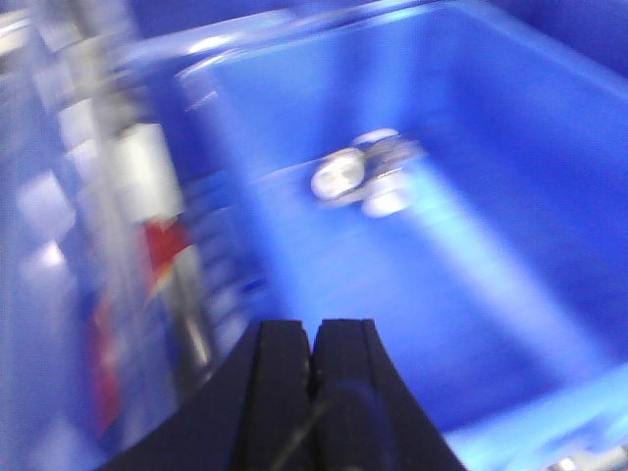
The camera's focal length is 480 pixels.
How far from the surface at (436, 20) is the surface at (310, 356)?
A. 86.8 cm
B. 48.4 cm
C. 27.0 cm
B. 48.4 cm
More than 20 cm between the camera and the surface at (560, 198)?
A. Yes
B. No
A. Yes
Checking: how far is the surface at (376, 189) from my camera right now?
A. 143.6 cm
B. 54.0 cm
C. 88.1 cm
B. 54.0 cm
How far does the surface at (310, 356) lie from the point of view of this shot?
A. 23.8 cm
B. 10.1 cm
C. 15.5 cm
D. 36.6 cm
B. 10.1 cm
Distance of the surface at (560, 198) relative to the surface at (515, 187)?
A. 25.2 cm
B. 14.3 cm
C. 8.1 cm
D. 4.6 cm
D. 4.6 cm
